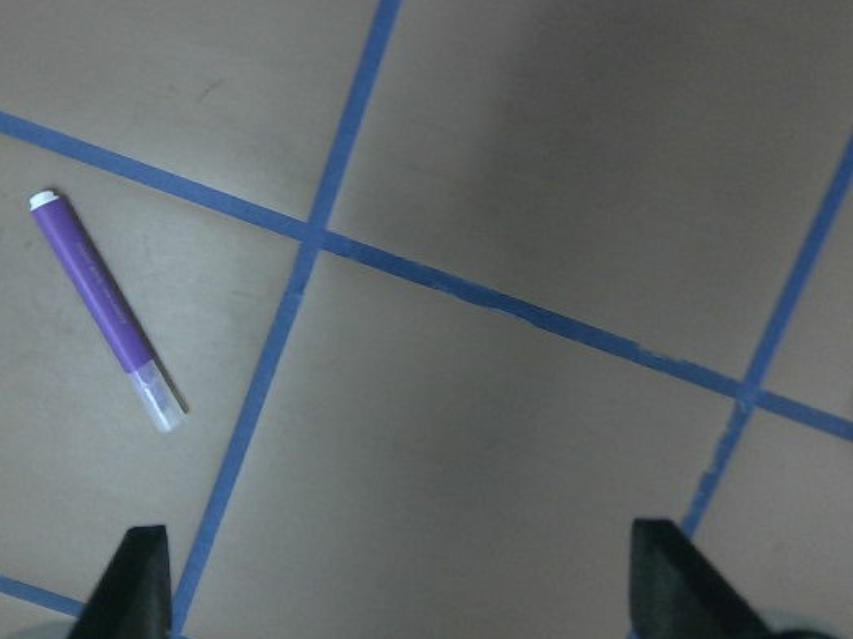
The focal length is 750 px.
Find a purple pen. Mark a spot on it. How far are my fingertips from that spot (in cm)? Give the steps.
Where the fingertips would meet: pixel (395, 538), depth ≈ 16.0 cm
Purple pen: pixel (59, 223), depth ≈ 36.9 cm
Ahead = object depth − fingertip depth = 36.9 − 16.0 = 20.9 cm
Right of the fingertips ≈ -14.8 cm
Down from the fingertips ≈ -7.9 cm
Straight-line distance = √(ahead² + right² + down²) = √(20.9² + (-14.8)² + (-7.9)²) = 26.8 cm
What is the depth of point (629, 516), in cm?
40.6
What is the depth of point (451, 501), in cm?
40.5
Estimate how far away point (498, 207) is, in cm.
37.7
